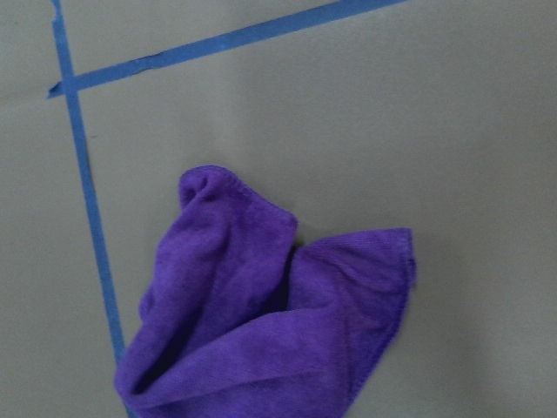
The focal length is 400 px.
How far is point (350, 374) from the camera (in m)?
0.233
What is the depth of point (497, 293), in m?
0.226
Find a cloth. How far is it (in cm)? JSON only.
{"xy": [262, 326], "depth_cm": 19.5}
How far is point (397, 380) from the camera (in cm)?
24.1
